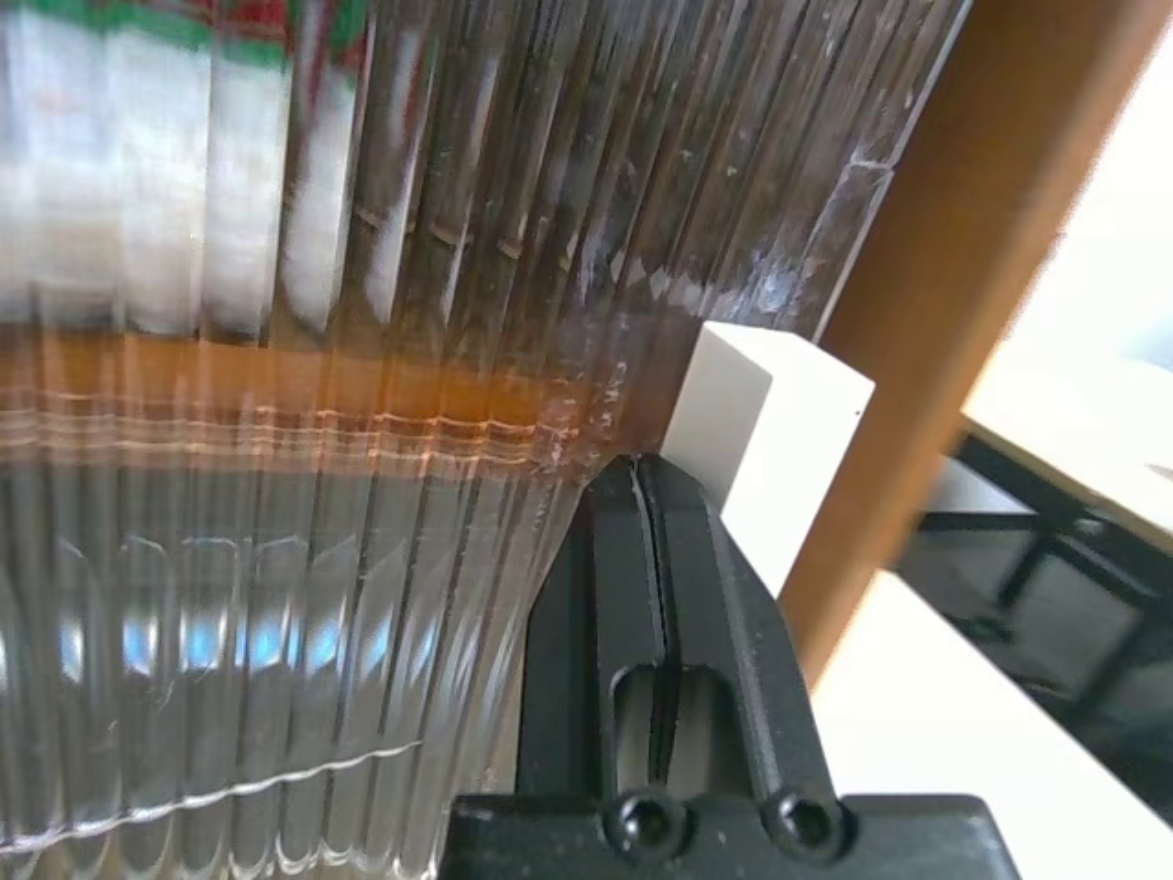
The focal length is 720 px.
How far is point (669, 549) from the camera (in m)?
0.086
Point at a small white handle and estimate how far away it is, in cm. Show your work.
Location: (761, 442)
Edge pixels: (672, 413), (829, 485)
Span in pixels = √((829 - 672)² + (485 - 413)²) = 173 px
True span ≈ 2.4 cm
Depth = focal length × true span / span in pixels = 720 × 2.4 / 173 = 10.0 cm
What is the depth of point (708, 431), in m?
0.100
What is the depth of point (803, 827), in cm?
6.4
